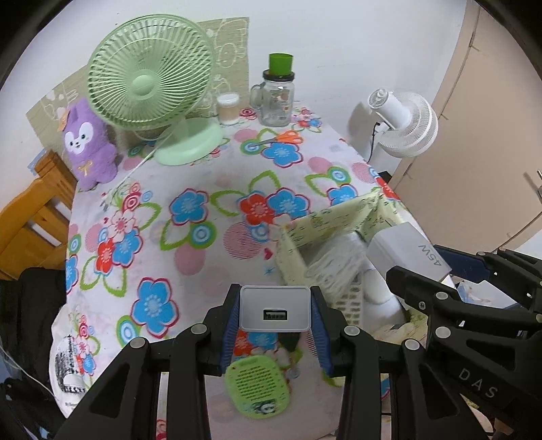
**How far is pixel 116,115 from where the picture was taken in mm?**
216 millimetres or so.

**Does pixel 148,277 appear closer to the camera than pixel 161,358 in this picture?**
No.

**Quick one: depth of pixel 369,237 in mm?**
294 millimetres from the camera.

